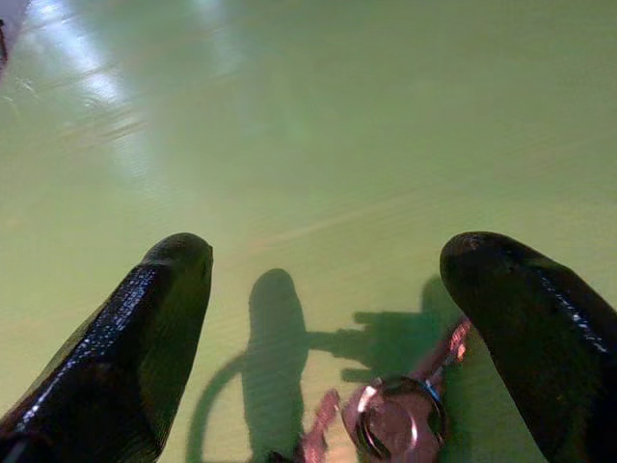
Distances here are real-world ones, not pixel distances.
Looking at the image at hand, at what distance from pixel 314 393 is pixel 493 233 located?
6.4 centimetres

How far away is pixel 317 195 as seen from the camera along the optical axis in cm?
14.5

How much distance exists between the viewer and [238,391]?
0.378 feet

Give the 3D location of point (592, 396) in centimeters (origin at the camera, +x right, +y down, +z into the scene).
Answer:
(4.5, 2.6, 6.0)

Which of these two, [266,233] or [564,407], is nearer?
[564,407]

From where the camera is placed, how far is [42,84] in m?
0.245

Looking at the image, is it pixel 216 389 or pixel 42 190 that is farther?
pixel 42 190

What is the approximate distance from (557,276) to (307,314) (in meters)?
0.072

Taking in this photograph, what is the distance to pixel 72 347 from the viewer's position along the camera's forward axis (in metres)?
0.060

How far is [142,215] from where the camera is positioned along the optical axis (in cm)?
15.6

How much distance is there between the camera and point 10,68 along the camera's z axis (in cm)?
27.0

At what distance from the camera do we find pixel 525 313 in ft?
0.241

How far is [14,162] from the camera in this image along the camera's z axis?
0.203 metres

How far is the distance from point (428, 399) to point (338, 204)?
0.230 ft

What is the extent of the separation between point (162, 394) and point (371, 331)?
63mm

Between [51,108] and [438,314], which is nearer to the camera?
[438,314]

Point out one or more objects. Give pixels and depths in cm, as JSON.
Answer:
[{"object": "keys", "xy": [395, 424], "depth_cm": 9.4}]

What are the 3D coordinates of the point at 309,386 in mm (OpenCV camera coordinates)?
(0, 44, 110)
